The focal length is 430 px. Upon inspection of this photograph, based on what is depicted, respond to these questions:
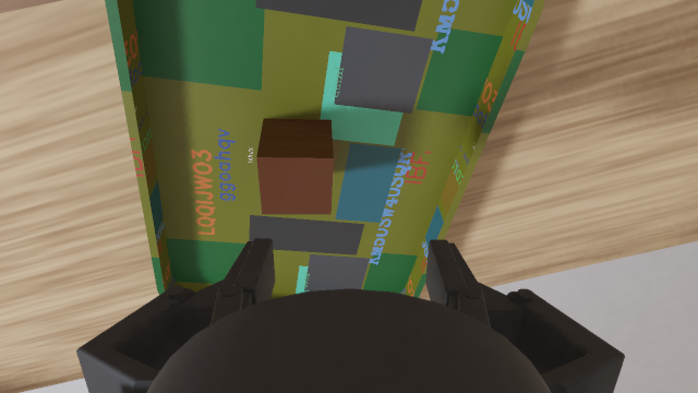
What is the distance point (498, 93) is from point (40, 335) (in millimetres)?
339

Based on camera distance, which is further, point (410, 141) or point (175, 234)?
point (175, 234)

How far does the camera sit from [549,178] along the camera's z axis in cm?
24.2

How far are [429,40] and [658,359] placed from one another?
2704mm

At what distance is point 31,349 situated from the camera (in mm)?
316

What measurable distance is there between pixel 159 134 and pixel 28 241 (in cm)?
11.8

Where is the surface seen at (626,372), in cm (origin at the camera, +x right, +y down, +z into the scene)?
(146.5, 93.0, 228.1)

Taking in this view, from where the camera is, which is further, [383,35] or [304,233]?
[304,233]

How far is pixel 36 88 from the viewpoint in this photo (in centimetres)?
19.0

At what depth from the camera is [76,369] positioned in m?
0.337

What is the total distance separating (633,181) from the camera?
0.812 feet

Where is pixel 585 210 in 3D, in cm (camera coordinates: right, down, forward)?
(14.2, 0.8, 26.0)

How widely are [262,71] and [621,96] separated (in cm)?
17.2

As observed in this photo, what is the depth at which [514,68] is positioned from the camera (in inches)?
6.99

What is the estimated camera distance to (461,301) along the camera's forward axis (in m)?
0.118

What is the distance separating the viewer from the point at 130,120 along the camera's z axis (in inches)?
7.16

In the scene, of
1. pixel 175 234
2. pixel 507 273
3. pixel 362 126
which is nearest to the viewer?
pixel 362 126
